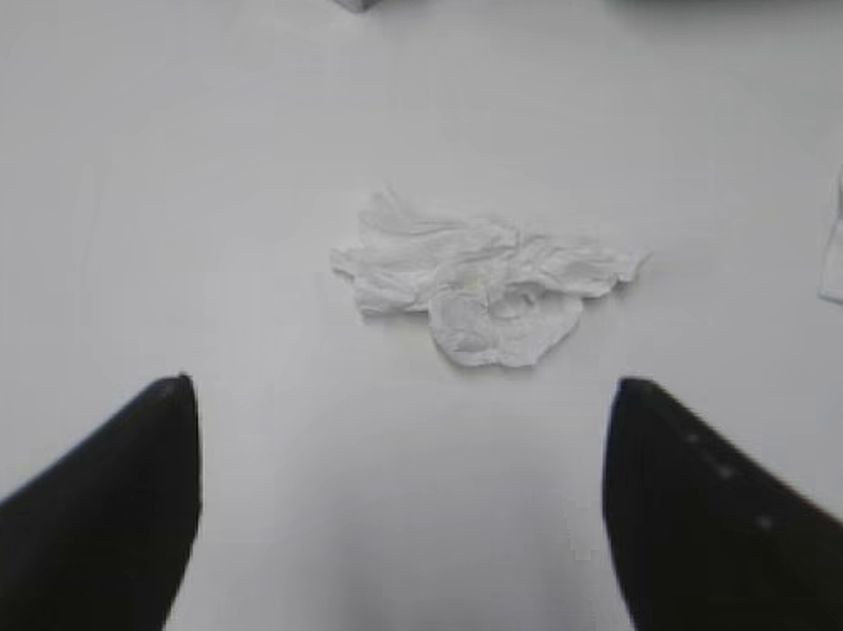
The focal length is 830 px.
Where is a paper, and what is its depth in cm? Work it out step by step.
Position in the image: (501, 291)
Opposite edges: (331, 257), (579, 314)
Size in the image = √((579 − 331)² + (314 − 257)²) = 254 px
True size ≈ 10.3 cm
Distance from the camera = focal length × true size / size in the image = 830 × 10.3 / 254 = 33.7 cm
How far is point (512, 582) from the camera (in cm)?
30.6
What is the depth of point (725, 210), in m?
0.36
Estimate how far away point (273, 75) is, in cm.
37.5
